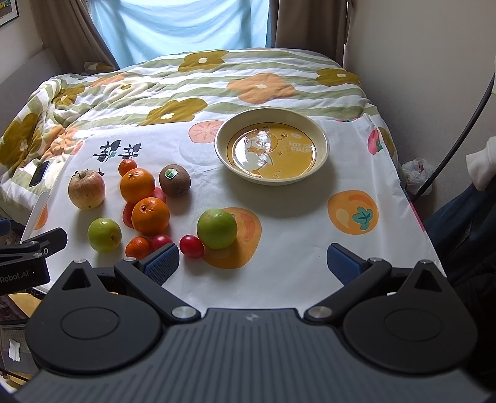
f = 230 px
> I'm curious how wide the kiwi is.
roughly 50 mm
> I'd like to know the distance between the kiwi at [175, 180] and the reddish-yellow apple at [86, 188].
roughly 159 mm
